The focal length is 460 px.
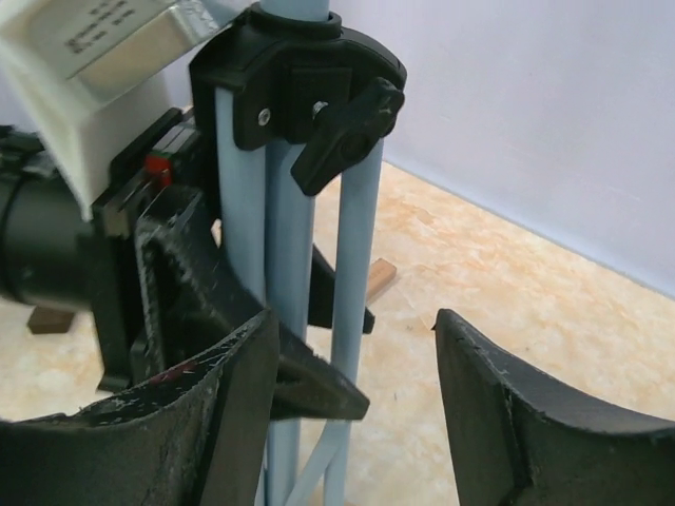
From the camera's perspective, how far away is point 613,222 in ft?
1.883

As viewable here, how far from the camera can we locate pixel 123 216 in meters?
0.131

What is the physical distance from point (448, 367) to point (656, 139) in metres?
0.530

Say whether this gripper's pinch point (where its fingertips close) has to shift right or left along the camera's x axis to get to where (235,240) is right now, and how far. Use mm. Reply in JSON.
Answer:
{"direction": "left", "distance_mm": 40}

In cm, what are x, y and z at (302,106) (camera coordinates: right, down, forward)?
(-1.1, -4.6, 14.4)

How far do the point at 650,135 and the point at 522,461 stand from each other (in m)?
0.572

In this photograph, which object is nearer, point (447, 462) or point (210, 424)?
point (210, 424)

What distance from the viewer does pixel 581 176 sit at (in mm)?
573

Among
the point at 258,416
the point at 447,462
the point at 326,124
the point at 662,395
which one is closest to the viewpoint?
the point at 258,416

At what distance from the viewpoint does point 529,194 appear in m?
0.629

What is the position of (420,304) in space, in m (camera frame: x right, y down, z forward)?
(0.092, 0.056, 0.499)

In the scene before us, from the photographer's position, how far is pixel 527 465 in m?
0.066

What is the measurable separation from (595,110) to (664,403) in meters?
0.337

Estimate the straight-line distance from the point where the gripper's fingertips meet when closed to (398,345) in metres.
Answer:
0.318

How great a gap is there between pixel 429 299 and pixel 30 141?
407mm

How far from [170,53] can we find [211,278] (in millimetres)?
64

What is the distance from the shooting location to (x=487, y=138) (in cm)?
63.0

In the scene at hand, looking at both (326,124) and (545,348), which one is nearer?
(326,124)

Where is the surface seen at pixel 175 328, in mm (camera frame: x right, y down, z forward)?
(-51, 24, 149)

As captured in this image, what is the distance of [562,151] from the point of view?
22.54 inches

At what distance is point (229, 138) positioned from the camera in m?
0.140

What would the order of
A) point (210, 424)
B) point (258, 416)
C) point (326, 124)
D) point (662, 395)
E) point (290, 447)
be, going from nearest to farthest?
point (210, 424)
point (258, 416)
point (326, 124)
point (290, 447)
point (662, 395)

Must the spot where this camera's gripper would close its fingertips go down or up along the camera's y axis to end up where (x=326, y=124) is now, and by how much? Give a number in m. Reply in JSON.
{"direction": "up", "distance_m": 0.061}

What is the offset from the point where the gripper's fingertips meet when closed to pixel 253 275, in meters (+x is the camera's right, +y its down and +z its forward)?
(-0.036, -0.014, 0.013)

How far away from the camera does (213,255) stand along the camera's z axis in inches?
5.76

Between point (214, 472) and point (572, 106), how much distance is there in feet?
1.953

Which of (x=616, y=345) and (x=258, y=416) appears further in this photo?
(x=616, y=345)
